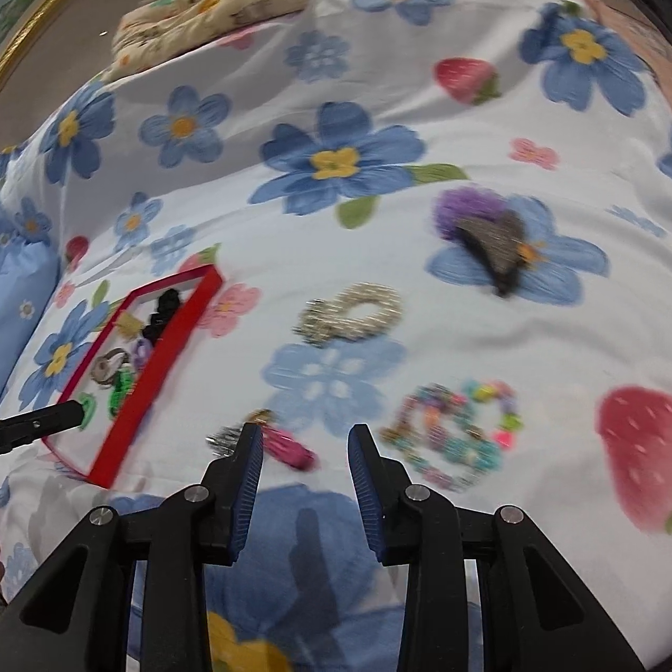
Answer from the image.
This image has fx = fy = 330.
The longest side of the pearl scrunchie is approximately 9.3 cm.
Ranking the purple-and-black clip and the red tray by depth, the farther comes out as the red tray.
